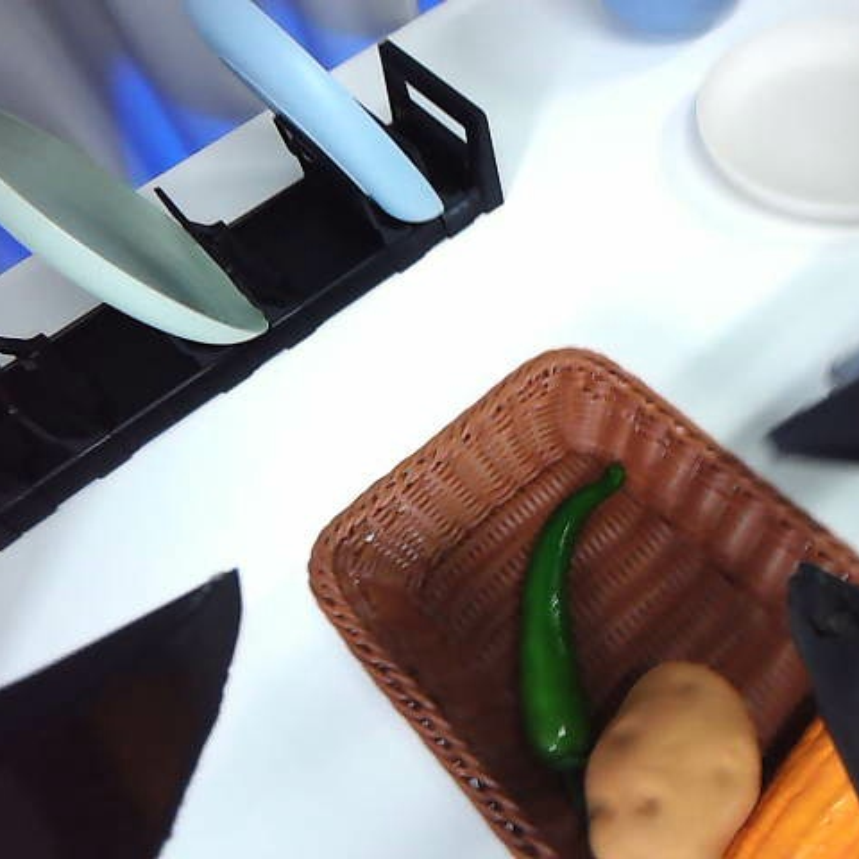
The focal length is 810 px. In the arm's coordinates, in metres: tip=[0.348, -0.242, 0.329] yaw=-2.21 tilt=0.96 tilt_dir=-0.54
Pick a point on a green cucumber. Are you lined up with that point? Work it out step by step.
Green cucumber: pixel (550, 630)
Spot straight below the gripper: (602, 822)
Offset right in the image ~ -0.021 m
Offset up in the image ~ 0.087 m
Image right, in the arm's axes = (cos(yaw), sin(yaw)) = (cos(-2.21), sin(-2.21)) = (-0.597, -0.803)
Image up, in the arm's axes = (-sin(yaw), cos(yaw)) = (0.803, -0.597)
Move = offset right * image right + offset up * image up = -0.021 * (-0.597, -0.803) + 0.087 * (0.803, -0.597) = (0.082, -0.035) m
Goal = tip + move = (0.348, -0.242) + (0.082, -0.035) = (0.430, -0.277) m
Distance to move = sqrt(0.082**2 + (-0.035)**2) = 0.089 m
Lined up (within 0.02 m)? 0.089 >= 0.02, so no
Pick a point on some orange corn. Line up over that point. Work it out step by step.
Orange corn: pixel (813, 809)
Spot straight below the gripper: (602, 822)
Offset right in the image ~ 0.081 m
Offset up in the image ~ 0.003 m
Image right, in the arm's axes = (cos(yaw), sin(yaw)) = (cos(-2.21), sin(-2.21)) = (-0.597, -0.803)
Image up, in the arm's axes = (-sin(yaw), cos(yaw)) = (0.803, -0.597)
Move = offset right * image right + offset up * image up = 0.081 * (-0.597, -0.803) + 0.003 * (0.803, -0.597) = (-0.046, -0.067) m
Goal = tip + move = (0.348, -0.242) + (-0.046, -0.067) = (0.302, -0.309) m
Distance to move = sqrt((-0.046)**2 + (-0.067)**2) = 0.081 m
Lined up to begin with (within 0.02 m)? 0.081 >= 0.02, so no
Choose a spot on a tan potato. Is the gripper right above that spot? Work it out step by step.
Tan potato: pixel (670, 766)
Spot straight below the gripper: (602, 822)
Offset right in the image ~ 0.028 m
Offset up in the image ~ 0.018 m
Image right, in the arm's axes = (cos(yaw), sin(yaw)) = (cos(-2.21), sin(-2.21)) = (-0.597, -0.803)
Image up, in the arm's axes = (-sin(yaw), cos(yaw)) = (0.803, -0.597)
Move = offset right * image right + offset up * image up = 0.028 * (-0.597, -0.803) + 0.018 * (0.803, -0.597) = (-0.002, -0.033) m
Goal = tip + move = (0.348, -0.242) + (-0.002, -0.033) = (0.346, -0.275) m
Distance to move = sqrt((-0.002)**2 + (-0.033)**2) = 0.033 m
Lined up (within 0.02 m)? 0.033 >= 0.02, so no
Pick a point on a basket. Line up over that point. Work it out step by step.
Basket: pixel (353, 609)
Spot straight below the gripper: (602, 822)
Offset right in the image ~ -0.112 m
Offset up in the image ~ 0.094 m
Image right, in the arm's axes = (cos(yaw), sin(yaw)) = (cos(-2.21), sin(-2.21)) = (-0.597, -0.803)
Image up, in the arm's axes = (-sin(yaw), cos(yaw)) = (0.803, -0.597)
Move = offset right * image right + offset up * image up = -0.112 * (-0.597, -0.803) + 0.094 * (0.803, -0.597) = (0.142, 0.034) m
Goal = tip + move = (0.348, -0.242) + (0.142, 0.034) = (0.490, -0.208) m
Distance to move = sqrt(0.142**2 + 0.034**2) = 0.146 m
Lined up to begin with (within 0.02 m)? 0.146 >= 0.02, so no
